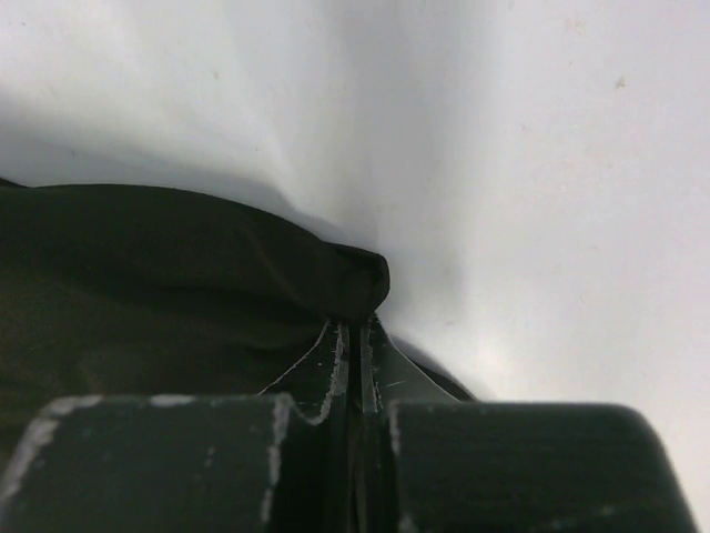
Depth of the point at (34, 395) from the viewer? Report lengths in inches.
7 in.

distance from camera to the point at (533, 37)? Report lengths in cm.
10 cm.

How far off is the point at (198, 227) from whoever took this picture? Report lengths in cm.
14 cm.

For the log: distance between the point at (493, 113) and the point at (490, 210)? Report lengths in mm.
27 mm.

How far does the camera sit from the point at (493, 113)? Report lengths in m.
0.11 m.

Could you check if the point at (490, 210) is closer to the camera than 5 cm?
Nope.

